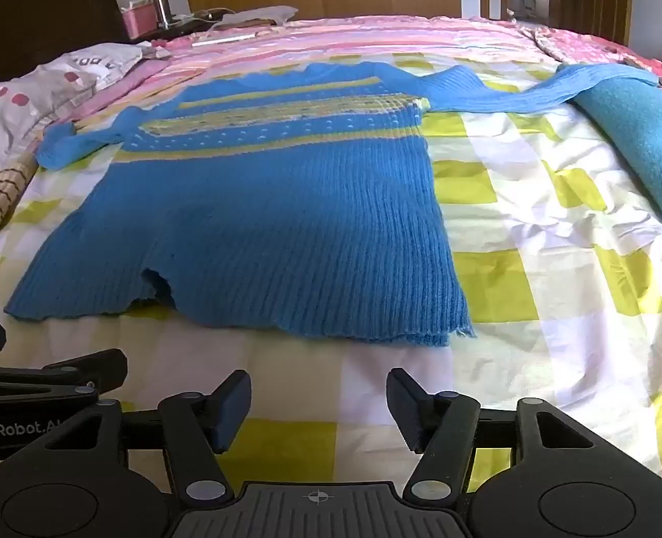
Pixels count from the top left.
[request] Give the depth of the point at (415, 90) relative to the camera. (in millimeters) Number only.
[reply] 407
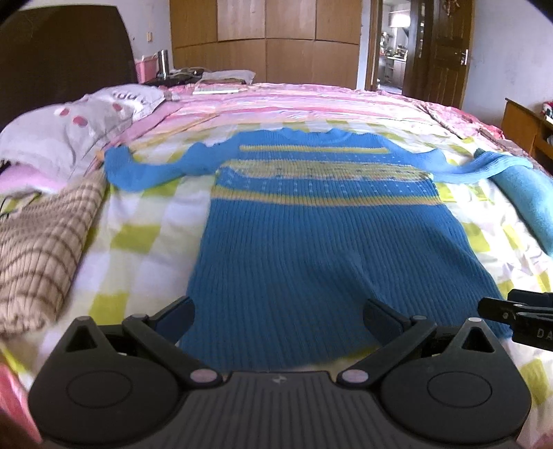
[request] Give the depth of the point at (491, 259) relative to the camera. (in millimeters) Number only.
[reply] 263
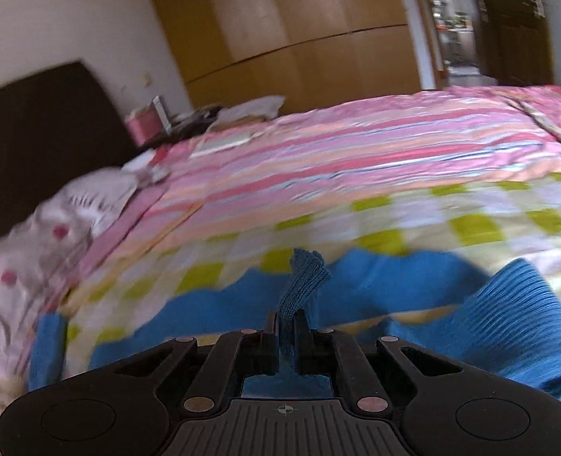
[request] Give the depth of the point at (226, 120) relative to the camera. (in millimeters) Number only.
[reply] 1272
